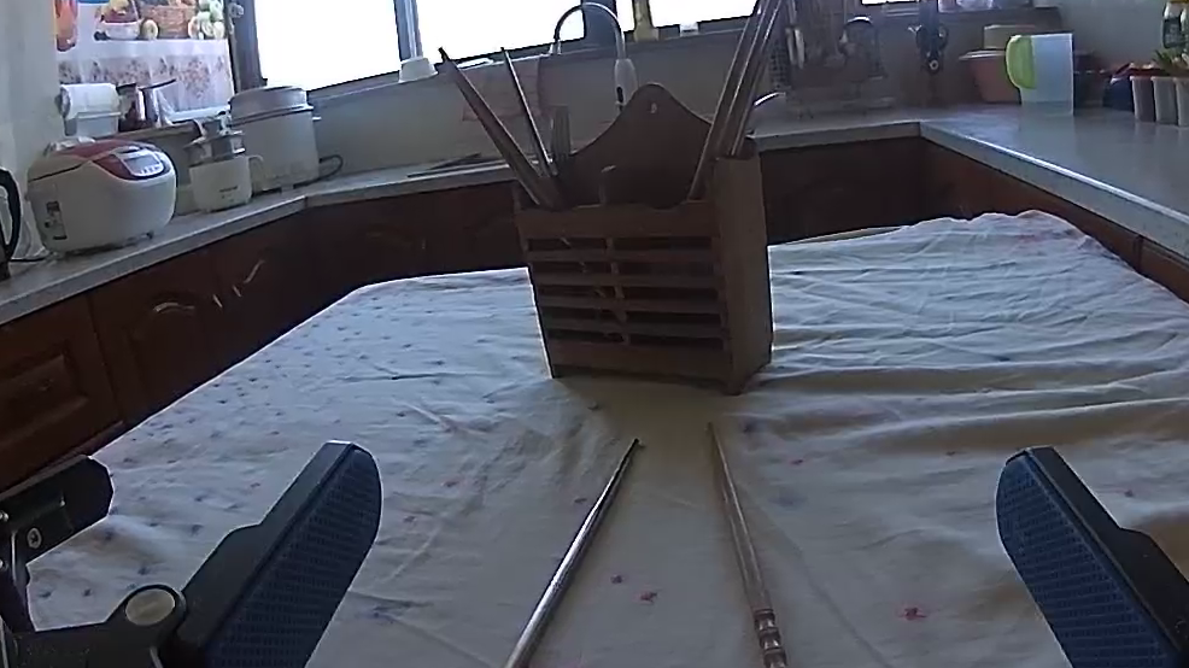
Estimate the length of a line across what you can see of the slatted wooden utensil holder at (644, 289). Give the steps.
Actual size ≈ 18.7 cm
Opposite edges: (631, 100), (653, 378)
Size in the image = sqrt((653 - 631)^2 + (378 - 100)^2) = 279 px
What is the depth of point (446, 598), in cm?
26.0
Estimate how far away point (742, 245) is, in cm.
44.2
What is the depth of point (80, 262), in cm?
106.0
